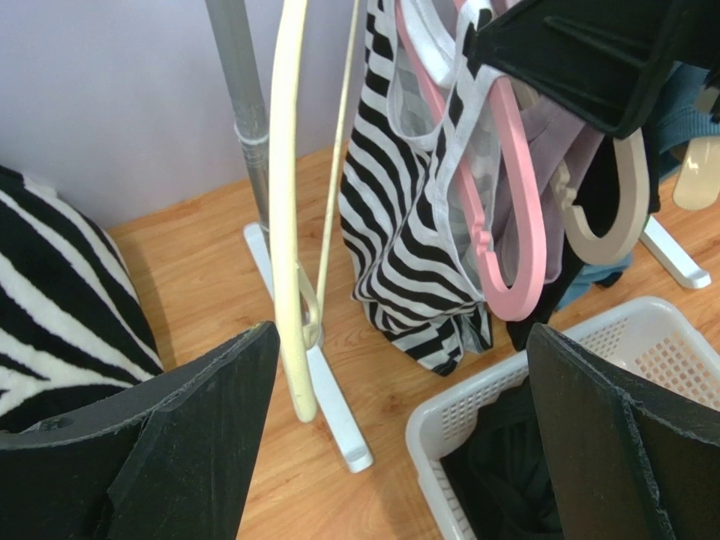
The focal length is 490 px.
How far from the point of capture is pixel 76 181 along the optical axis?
26.70 inches

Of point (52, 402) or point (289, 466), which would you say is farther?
point (289, 466)

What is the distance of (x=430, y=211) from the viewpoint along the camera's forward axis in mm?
348

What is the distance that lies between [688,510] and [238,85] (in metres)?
0.310

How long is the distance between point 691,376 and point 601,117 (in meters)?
0.489

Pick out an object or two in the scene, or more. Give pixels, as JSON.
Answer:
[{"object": "pink hanger", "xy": [527, 212]}]

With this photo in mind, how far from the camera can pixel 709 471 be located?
0.056 meters

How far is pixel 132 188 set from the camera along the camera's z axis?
2.379 ft

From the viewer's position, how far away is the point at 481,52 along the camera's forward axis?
200mm

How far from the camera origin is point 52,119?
0.601 meters

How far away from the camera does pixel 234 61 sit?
11.57 inches

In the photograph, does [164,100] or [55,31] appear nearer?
[55,31]

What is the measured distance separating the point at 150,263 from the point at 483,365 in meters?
0.490

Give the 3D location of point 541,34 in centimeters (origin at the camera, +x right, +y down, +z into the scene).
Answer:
(6.8, -8.8, 17.7)

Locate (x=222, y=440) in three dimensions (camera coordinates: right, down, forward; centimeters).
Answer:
(-2.9, 3.7, 10.7)

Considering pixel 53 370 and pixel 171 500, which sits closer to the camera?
pixel 171 500

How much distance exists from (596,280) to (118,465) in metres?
0.690

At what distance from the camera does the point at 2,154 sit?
0.609 metres
